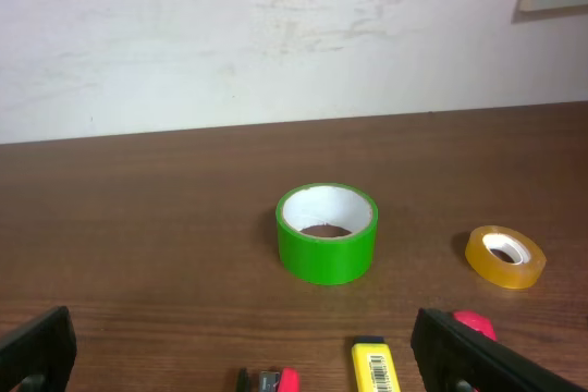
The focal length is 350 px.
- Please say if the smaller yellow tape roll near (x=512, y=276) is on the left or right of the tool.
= right
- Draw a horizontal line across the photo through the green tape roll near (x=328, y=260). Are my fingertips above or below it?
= below
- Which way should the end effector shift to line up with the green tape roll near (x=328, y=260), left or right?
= right
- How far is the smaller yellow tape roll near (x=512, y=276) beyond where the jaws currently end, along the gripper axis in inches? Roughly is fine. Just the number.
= 6
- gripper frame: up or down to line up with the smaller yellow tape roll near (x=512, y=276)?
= down
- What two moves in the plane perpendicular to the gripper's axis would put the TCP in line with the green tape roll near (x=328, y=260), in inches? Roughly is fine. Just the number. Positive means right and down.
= [3, 4]
